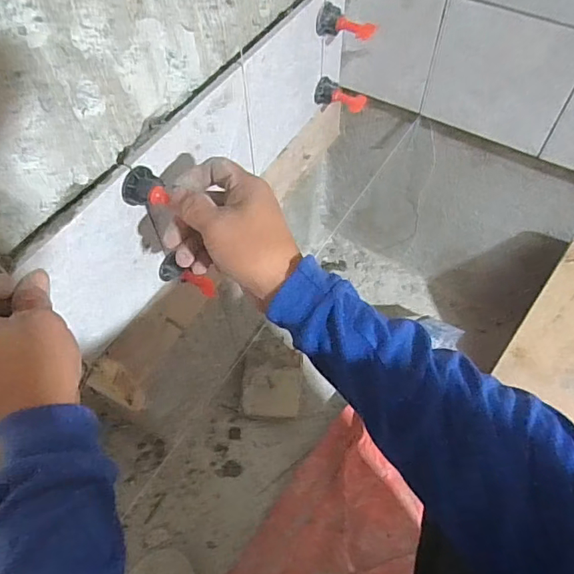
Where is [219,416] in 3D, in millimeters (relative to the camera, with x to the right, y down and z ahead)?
(-110, 210, 802)

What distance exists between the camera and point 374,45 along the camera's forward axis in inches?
23.27

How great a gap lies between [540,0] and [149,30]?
0.36m

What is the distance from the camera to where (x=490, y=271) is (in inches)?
31.84

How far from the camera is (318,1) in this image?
51.2 cm

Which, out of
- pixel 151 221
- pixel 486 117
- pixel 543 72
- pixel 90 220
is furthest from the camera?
pixel 486 117

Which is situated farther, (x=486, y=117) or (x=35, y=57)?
(x=486, y=117)

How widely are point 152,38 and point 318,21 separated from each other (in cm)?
22.6

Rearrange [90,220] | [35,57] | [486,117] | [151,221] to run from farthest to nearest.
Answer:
1. [486,117]
2. [151,221]
3. [90,220]
4. [35,57]

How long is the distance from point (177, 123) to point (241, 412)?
20.60 inches

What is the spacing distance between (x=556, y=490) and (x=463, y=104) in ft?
1.52

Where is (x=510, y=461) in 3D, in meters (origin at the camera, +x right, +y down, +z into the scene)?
(0.125, 0.097, 0.275)

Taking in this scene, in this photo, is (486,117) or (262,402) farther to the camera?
(262,402)

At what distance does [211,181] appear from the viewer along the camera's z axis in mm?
382

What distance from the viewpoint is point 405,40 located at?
0.57 m

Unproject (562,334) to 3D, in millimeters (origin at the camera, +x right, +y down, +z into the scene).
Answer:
(395, 67, 707)

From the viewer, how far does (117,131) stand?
38.2 centimetres

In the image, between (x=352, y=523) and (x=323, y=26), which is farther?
(x=352, y=523)

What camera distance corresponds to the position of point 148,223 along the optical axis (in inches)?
16.93

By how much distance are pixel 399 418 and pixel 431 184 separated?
0.51 meters

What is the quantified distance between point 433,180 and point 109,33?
1.701 ft

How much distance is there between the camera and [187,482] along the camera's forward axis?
2.513ft

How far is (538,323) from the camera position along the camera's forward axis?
2.347 feet
